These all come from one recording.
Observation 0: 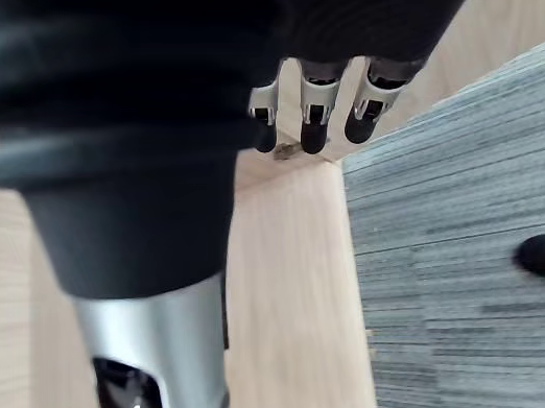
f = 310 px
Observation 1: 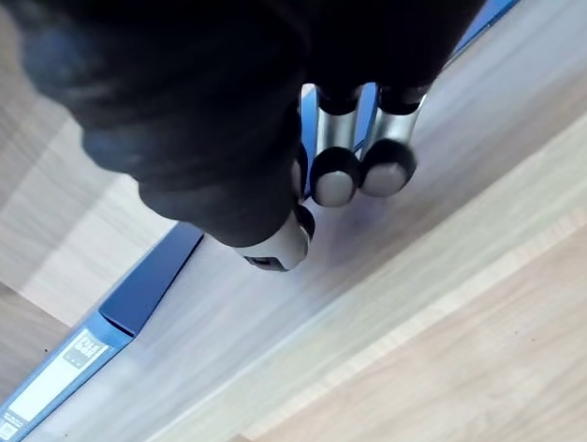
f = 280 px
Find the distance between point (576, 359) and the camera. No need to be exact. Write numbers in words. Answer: three inches
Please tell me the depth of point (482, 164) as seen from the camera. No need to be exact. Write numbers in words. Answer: four inches
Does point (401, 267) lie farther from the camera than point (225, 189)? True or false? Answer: true
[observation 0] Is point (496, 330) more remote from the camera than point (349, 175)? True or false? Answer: false
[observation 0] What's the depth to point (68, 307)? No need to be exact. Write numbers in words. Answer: seventeen inches
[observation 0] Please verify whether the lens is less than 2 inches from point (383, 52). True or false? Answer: false
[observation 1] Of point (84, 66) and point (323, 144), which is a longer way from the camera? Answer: point (323, 144)
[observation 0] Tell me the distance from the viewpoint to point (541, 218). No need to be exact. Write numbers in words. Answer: nineteen inches
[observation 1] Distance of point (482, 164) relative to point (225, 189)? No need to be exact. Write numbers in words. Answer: three inches
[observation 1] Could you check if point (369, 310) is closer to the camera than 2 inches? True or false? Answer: false
